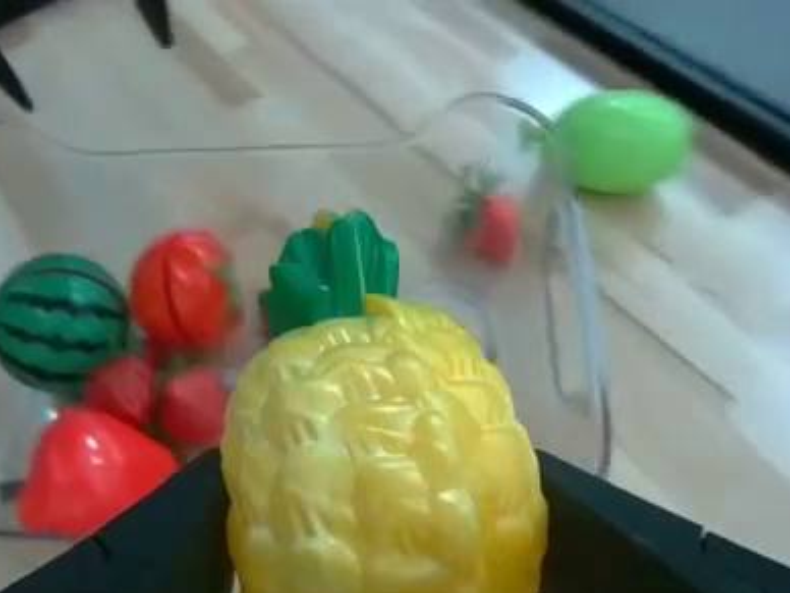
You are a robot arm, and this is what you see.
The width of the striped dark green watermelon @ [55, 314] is 60 millimeters.
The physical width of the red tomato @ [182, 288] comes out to 44 millimeters.
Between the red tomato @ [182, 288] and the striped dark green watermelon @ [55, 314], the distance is 53 millimeters.
